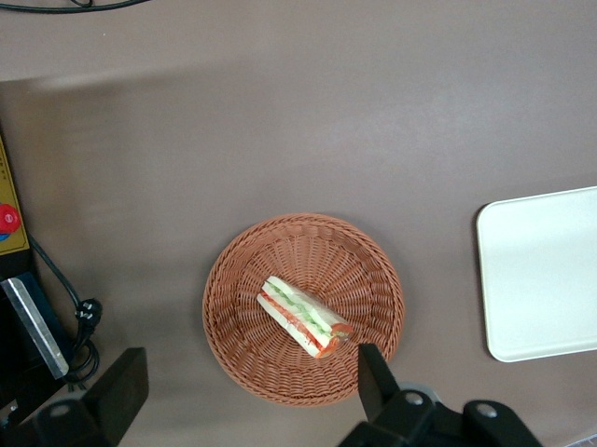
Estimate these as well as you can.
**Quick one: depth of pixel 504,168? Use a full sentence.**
The camera is separated from pixel 504,168 by 554 mm.

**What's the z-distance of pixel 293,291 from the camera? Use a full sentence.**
Along the camera's viewing axis, pixel 293,291 is 516 mm out.

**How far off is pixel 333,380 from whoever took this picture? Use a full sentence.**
The range from the camera to pixel 333,380 is 559 mm.

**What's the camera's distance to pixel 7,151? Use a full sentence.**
From the lens, pixel 7,151 is about 550 mm away.

